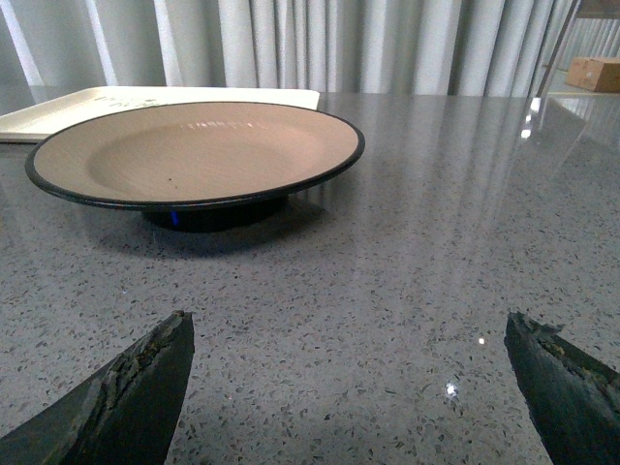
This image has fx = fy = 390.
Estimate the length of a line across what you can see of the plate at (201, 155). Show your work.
True span ≈ 20.6 cm
Opposite edges: (26, 168), (363, 144)
Span in the image = √((363 - 26)² + (168 - 144)²) = 338 px
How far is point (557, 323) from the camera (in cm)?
18.6
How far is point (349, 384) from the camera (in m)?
0.154
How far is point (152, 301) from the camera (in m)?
0.196
